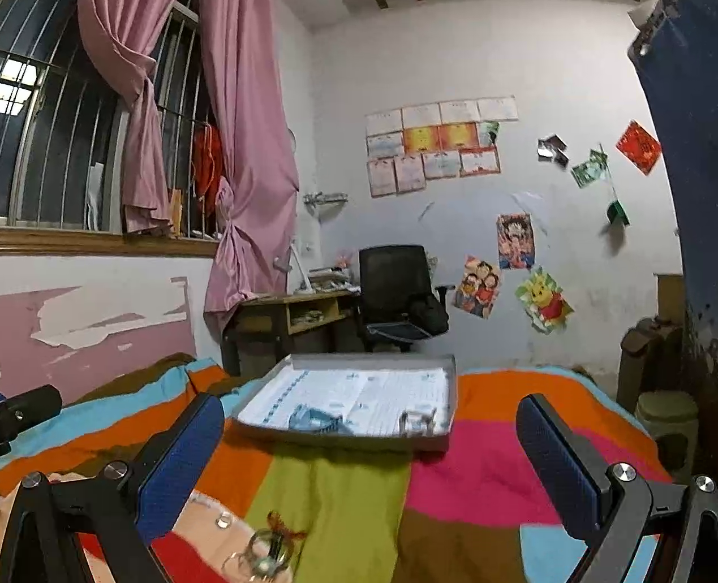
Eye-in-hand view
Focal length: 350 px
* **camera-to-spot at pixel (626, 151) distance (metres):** 1.78
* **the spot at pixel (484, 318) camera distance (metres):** 2.22
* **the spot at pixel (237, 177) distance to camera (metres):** 1.69
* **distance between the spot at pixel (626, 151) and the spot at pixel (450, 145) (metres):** 1.34
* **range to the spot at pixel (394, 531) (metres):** 0.33
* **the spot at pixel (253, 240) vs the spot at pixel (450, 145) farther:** spot at pixel (450, 145)
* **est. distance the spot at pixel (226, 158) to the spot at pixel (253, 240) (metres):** 0.47
